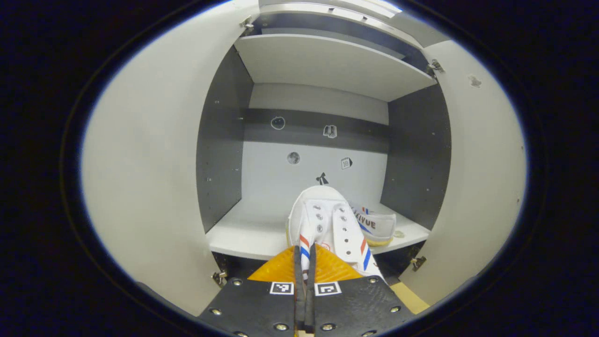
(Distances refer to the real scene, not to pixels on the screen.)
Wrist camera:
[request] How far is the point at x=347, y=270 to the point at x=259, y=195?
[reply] 27.0 cm
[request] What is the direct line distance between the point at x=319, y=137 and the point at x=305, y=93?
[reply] 11.7 cm
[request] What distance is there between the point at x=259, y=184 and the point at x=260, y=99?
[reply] 20.8 cm
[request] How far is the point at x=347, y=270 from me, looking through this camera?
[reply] 7.3 cm
